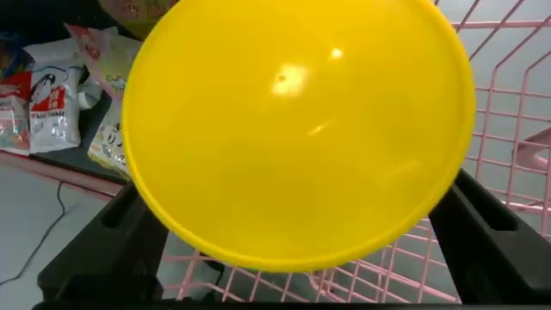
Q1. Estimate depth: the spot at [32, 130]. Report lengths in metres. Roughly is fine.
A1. Around 0.55 m.

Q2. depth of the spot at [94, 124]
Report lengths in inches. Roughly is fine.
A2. Close to 21 in.

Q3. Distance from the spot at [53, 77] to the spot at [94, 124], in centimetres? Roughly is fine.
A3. I get 13 cm.

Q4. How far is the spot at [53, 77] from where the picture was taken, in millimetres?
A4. The depth is 543 mm.

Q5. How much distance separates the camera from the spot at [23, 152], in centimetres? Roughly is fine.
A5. 57 cm.

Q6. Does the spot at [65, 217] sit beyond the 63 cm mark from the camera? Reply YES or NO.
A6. YES.

